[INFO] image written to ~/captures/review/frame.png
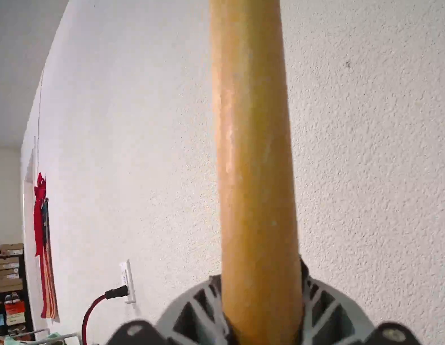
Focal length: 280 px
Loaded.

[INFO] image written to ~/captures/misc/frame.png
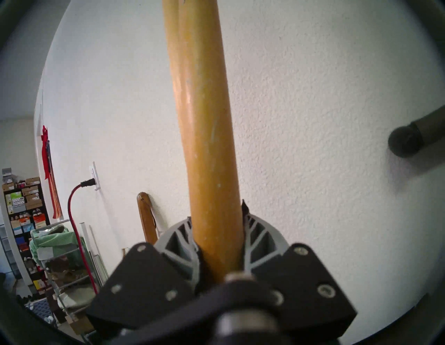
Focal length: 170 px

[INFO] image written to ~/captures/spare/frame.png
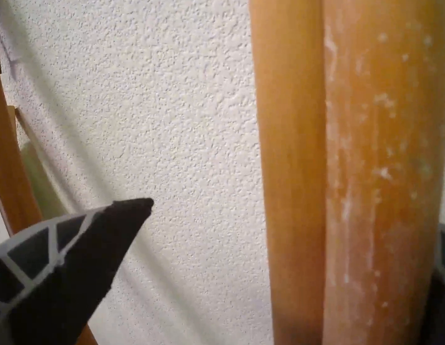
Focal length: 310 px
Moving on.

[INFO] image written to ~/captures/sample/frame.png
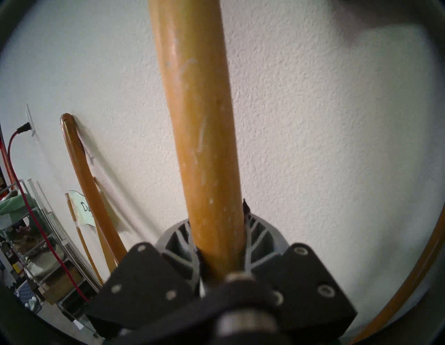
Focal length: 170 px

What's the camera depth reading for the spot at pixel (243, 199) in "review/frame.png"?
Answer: Estimated at 7.9 centimeters.
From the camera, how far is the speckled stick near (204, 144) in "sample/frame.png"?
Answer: Roughly 7.0 centimeters from the viewpoint.
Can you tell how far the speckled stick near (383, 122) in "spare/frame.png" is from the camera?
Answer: I'd estimate 4.4 centimeters.
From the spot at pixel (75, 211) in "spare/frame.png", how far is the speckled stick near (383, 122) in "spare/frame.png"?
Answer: My estimate is 36.7 centimeters.
